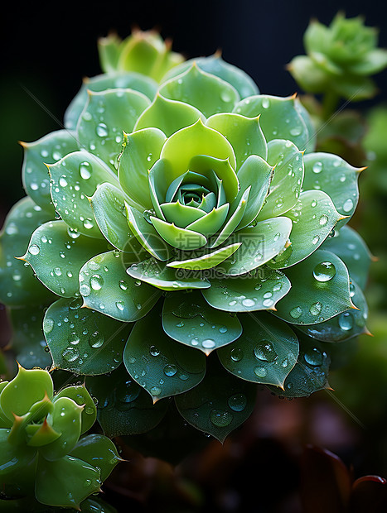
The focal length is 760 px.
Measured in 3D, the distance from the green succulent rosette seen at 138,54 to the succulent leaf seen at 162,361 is 12 cm.
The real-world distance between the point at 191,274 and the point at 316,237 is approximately 4 cm.
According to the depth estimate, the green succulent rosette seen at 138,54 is 28 cm from the camera.
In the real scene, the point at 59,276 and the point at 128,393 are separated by 4 cm, point to point.
